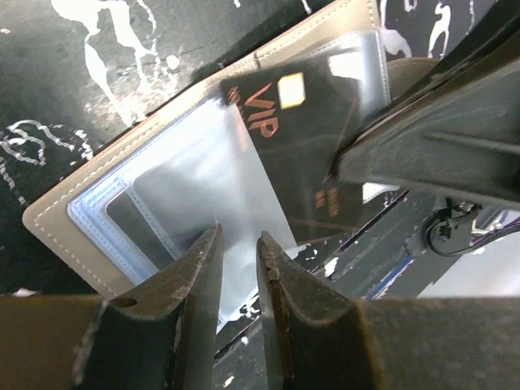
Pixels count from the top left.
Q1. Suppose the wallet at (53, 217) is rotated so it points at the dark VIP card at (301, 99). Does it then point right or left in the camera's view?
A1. right

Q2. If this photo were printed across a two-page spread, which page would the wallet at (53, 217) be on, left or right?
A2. left

